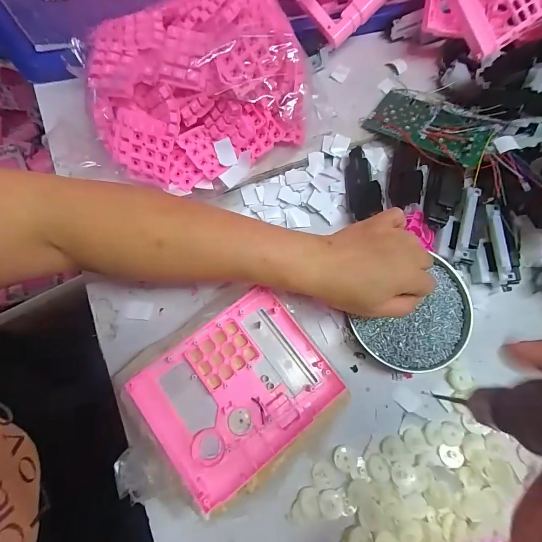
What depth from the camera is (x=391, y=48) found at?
0.45 m

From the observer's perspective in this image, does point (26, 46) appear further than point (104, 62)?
Yes

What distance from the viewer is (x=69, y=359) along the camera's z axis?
38.2 centimetres

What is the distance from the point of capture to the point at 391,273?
10.36 inches

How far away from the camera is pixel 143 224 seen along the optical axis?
0.24 meters

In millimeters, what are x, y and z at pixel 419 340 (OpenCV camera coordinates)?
(155, 72, 321)

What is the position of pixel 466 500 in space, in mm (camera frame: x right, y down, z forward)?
(190, 223, 298)

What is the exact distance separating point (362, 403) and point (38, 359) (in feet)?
1.24

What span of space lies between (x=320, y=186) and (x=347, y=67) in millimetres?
201

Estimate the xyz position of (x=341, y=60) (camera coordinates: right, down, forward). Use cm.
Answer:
(10.1, -30.3, 44.2)

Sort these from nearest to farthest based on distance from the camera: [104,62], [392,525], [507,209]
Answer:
[392,525] → [104,62] → [507,209]

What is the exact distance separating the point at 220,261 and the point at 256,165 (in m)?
0.17

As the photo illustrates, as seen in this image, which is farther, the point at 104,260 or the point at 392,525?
the point at 392,525

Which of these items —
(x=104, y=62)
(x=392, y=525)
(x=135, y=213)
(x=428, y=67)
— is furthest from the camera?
(x=428, y=67)

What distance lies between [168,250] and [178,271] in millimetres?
20

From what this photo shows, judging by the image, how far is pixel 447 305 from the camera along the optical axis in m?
0.34

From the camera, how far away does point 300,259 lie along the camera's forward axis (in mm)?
264

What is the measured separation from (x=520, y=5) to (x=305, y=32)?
0.28m

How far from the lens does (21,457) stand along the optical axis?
0.22 m

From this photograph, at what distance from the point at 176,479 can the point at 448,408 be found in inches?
11.10

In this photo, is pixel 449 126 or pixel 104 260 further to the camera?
pixel 449 126

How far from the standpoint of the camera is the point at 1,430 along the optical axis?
0.22 m

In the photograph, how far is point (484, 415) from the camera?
0.17 metres
